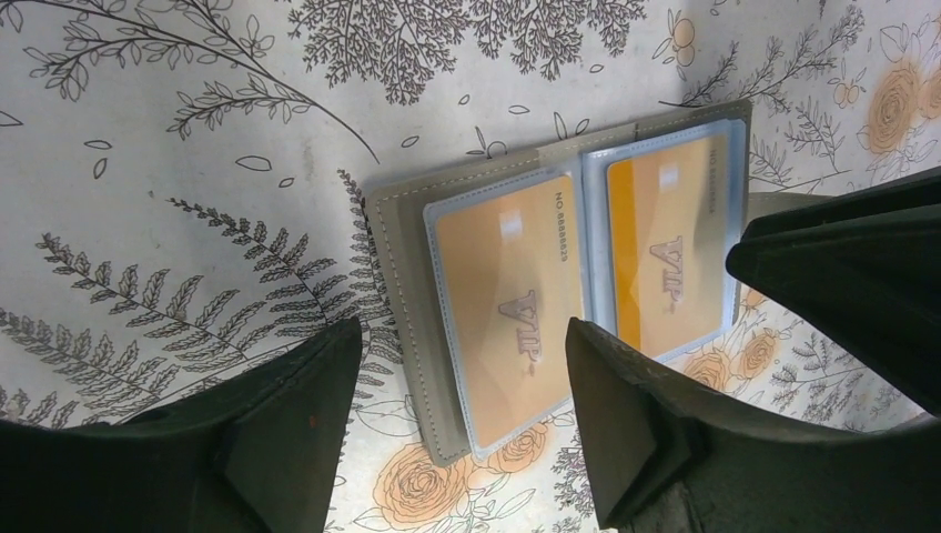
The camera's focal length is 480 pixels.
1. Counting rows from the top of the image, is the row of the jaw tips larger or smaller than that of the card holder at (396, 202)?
Larger
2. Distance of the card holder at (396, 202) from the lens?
Around 5.7 in
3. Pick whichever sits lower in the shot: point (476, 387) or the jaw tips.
Point (476, 387)
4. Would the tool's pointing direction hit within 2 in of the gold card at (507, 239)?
Yes
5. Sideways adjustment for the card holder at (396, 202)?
Left 0.8 in
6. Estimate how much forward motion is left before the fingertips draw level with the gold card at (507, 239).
Around 1.0 in
